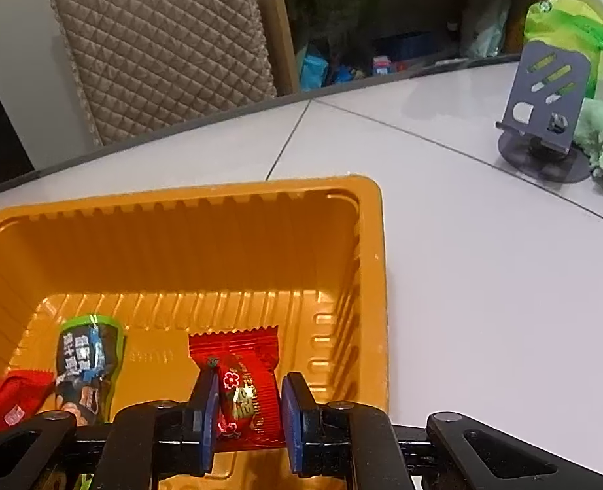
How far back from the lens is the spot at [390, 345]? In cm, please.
27.1
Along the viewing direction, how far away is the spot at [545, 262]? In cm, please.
29.9
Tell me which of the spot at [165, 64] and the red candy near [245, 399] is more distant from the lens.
spot at [165, 64]
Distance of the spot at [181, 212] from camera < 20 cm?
No
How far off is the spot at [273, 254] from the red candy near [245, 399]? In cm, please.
16.4
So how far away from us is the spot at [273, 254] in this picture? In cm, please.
29.5
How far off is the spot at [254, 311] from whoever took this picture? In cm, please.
29.9
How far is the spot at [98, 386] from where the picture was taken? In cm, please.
25.2
